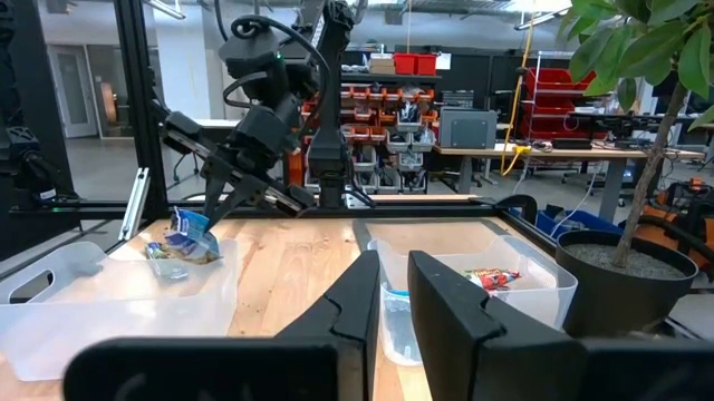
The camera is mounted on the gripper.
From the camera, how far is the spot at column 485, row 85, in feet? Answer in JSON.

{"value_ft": 12.6}

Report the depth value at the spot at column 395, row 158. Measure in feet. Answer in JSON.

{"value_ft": 8.2}

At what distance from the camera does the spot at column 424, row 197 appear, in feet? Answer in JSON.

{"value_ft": 2.9}

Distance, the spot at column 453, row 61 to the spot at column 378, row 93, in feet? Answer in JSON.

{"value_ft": 5.9}

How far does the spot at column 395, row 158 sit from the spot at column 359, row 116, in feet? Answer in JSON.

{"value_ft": 1.2}

